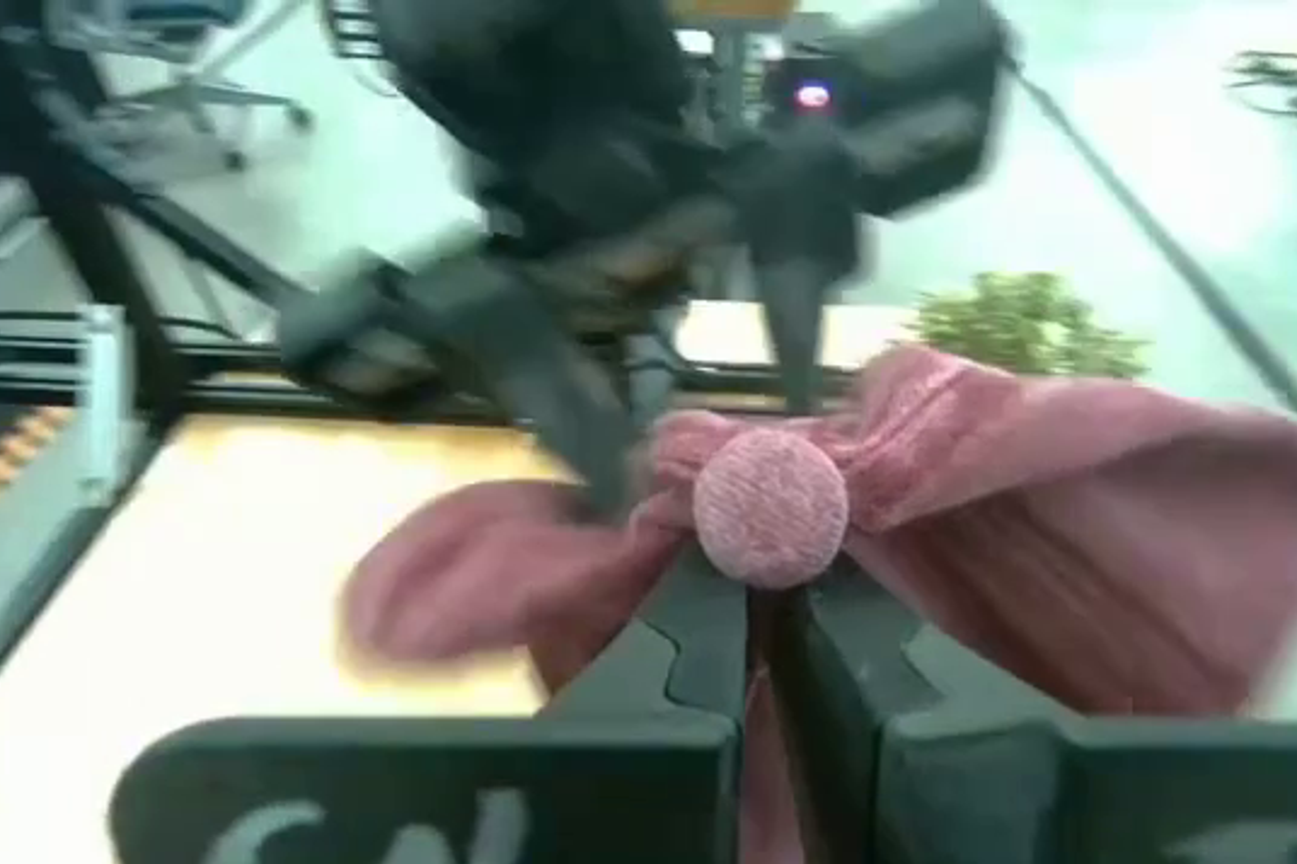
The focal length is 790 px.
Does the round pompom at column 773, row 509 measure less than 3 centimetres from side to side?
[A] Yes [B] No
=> A
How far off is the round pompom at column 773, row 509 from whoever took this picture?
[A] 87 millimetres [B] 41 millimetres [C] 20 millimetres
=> A
